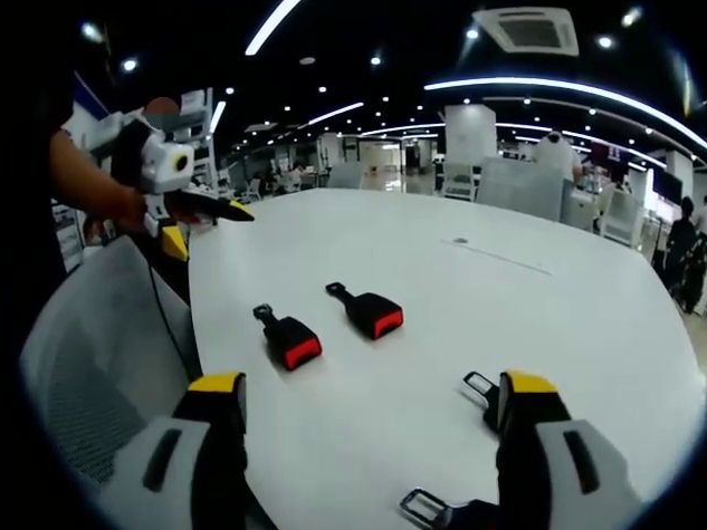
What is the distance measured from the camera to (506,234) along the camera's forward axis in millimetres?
613

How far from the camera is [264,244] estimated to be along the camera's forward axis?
65.4 centimetres

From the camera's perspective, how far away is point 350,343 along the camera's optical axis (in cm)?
27.9

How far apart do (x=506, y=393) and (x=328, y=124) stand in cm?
685.0

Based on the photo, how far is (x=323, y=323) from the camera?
0.318 metres

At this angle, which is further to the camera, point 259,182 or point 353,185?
point 259,182

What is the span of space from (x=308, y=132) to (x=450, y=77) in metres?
3.977

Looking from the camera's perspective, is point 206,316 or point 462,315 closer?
point 462,315

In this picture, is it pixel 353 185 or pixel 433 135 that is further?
pixel 433 135

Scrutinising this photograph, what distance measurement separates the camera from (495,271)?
1.351 ft

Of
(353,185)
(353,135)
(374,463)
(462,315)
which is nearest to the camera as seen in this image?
(374,463)

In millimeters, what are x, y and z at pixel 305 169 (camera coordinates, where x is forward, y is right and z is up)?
(5721, -1263, 2509)

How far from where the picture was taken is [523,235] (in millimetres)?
605

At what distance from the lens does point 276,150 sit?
5.636m

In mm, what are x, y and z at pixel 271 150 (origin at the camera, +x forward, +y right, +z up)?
(5614, -2233, 3136)

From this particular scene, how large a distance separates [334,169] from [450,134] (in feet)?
12.447

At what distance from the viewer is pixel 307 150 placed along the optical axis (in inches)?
229.84

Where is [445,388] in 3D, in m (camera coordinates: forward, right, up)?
(0.202, 0.092, -0.125)

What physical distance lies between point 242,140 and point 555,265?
22.600 ft

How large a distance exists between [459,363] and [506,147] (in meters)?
7.001

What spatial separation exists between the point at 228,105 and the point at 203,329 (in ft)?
17.064

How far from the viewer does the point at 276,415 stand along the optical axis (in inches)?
7.30

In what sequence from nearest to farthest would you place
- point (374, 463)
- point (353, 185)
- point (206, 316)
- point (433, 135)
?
point (374, 463)
point (206, 316)
point (353, 185)
point (433, 135)
